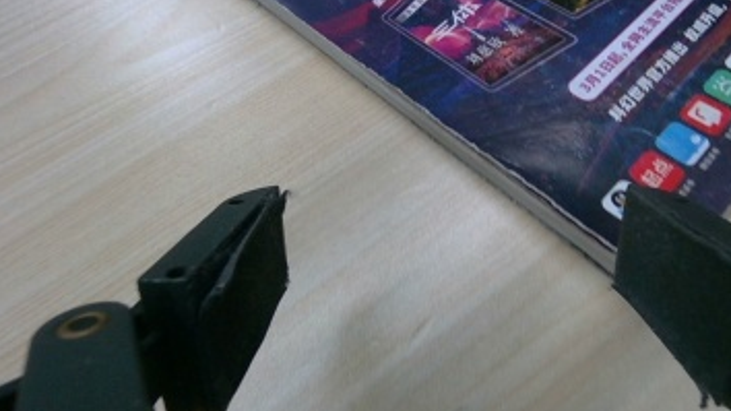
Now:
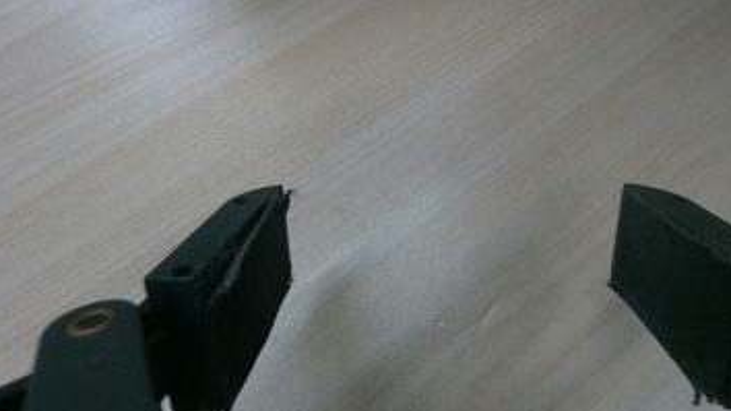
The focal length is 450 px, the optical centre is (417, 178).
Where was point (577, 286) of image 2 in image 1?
[506, 305]
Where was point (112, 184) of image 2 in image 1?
[94, 218]
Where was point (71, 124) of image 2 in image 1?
[63, 166]
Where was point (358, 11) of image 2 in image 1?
[320, 54]
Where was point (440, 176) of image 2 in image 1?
[385, 204]
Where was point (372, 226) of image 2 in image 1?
[319, 251]
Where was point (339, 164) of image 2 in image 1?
[294, 195]
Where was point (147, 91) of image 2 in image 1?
[131, 134]
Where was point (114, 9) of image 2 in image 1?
[108, 62]
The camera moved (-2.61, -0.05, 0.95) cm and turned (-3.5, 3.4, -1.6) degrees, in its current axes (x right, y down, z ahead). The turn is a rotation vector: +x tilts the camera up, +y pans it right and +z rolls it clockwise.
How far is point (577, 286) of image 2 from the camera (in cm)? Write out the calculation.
Same point in image 1: (506, 305)
Lens distortion: small
Without the rotation = (506, 305) rotated by (3.5, -3.4, 1.6) degrees = (474, 277)
Disparity in x = 474 − 577 = -103 px
Pixels from centre = 474 − 417 = 57 px
Depth = (focal length × move right − pixels from centre × move ahead) / disparity = (450 × (-2.61) − 57 × 0.95) / (-103) = (-1174.5 − 54.15) / (-103) = -1228.65 / (-103) = 11.9 cm
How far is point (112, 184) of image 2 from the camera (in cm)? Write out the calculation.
Same point in image 1: (94, 218)
Lens distortion: small
Without the rotation = (94, 218) rotated by (3.5, -3.4, 1.6) degrees = (52, 182)
Disparity in x = 52 − 112 = -60 px
Pixels from centre = 52 − 417 = -365 px
Depth = (focal length × move right − pixels from centre × move ahead) / disparity = (450 × (-2.61) − (-365) × 0.95) / (-60) = (-1174.5 − (-346.75)) / (-60) = -827.75 / (-60) = 13.8 cm
